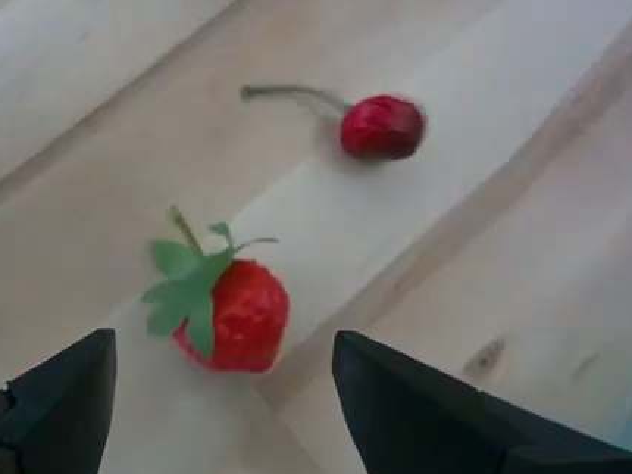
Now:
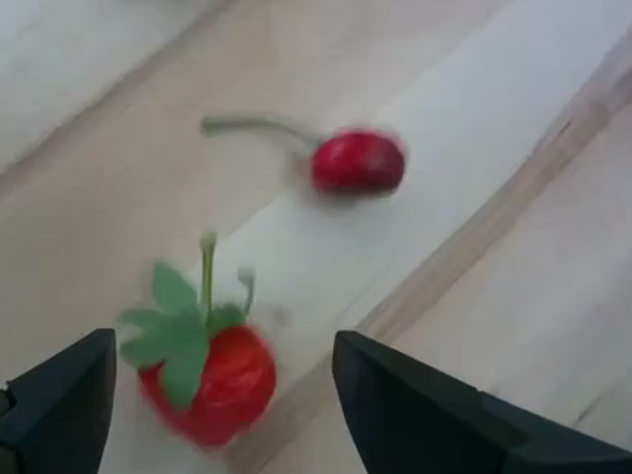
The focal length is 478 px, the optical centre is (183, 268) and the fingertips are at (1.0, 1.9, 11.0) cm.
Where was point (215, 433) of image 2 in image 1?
[240, 363]
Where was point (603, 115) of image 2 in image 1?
[616, 89]
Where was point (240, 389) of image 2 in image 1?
[254, 317]
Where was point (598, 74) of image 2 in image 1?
[614, 47]
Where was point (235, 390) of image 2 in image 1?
[250, 320]
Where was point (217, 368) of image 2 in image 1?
[228, 306]
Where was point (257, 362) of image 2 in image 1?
[265, 289]
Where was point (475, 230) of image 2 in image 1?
[488, 192]
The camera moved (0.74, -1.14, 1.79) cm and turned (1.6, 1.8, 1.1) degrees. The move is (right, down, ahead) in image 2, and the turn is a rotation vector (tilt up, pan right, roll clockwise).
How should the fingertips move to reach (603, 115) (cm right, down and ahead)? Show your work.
Same point in image 1: (616, 89)
Lens distortion: small
Without the rotation = (616, 89) rotated by (-1.6, -1.8, -1.1) degrees = (582, 101)
Parallax in x = 582 - 603 = -21 px
Pixels from centre = 582 - 183 = 399 px
Depth = (focal length * move right - pixels from centre * move ahead) / parallax = (478 * 0.74 - 399 * 1.79) / (-21) = (353.72 - 714.21) / (-21) = -360.49 / (-21) = 17.2 cm
Right of the camera ≈ 15.3 cm
Down from the camera ≈ -5.5 cm
From the fingertips = (right, down, depth) - fingertips = (15.3, -5.5, 17.2) - (1.0, 1.9, 11.0) = (14.3, -7.4, 6.2) cm
Is that point where the fingertips would close? no
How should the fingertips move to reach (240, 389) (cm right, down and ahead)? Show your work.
Same point in image 1: (254, 317)
Lens distortion: small
Without the rotation = (254, 317) rotated by (-1.6, -1.8, -1.1) degrees = (240, 329)
Parallax in y = 329 - 389 = -60 px
Pixels from centre = 329 - 268 = 61 px
Depth = (focal length * move down - pixels from centre * move ahead) / parallax = (478 * (-1.14) - 61 * 1.79) / (-60) = (-544.92 - 109.19) / (-60) = -654.11 / (-60) = 10.9 cm
Right of the camera = (x - centre x) * depth / focal length = (240 - 183) * 10.9 / 478 = 1.3 cm
Down from the camera = (y - centre y) * depth / focal length = (389 - 268) * 10.9 / 478 = 2.8 cm
From the fingertips = (right, down, depth) - fingertips = (1.3, 2.8, 10.9) - (1.0, 1.9, 11.0) = (0.3, 0.9, -0.1) cm
Is that point where the fingertips would close? yes
